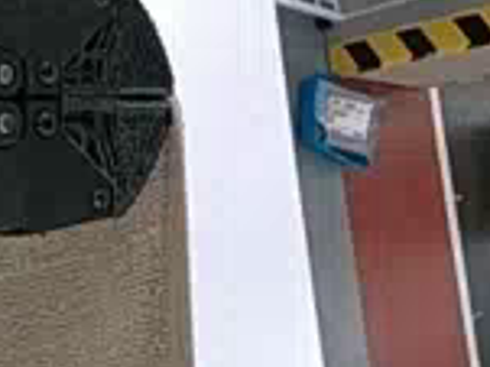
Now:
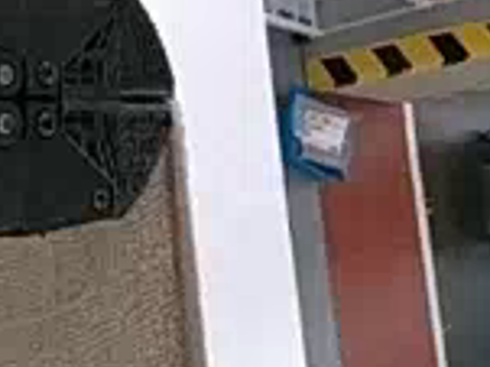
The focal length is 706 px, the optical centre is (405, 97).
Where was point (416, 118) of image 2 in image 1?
[443, 103]
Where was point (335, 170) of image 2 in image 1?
[360, 157]
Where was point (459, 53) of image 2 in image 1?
[485, 35]
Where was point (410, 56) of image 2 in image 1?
[435, 40]
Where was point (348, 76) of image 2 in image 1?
[372, 60]
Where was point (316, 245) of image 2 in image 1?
[342, 232]
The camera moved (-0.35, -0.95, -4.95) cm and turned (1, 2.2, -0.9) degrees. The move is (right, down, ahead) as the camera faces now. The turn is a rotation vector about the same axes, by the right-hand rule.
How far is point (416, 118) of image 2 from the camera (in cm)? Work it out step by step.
Match in image 1: (443, 103)
Lens distortion: small
Corrected for the turn = (443, 103) rotated by (-1, -2.2, 0.9) degrees = (416, 116)
Shift in y = 116 - 118 = -2 px, too small to triangulate
Depth ≈ 330.2 cm
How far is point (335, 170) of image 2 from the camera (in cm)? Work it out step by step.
Match in image 1: (360, 157)
Lens distortion: small
Corrected for the turn = (360, 157) rotated by (-1, -2.2, 0.9) degrees = (332, 169)
Shift in x = 332 - 335 = -3 px, too small to triangulate
Depth ≈ 218.5 cm
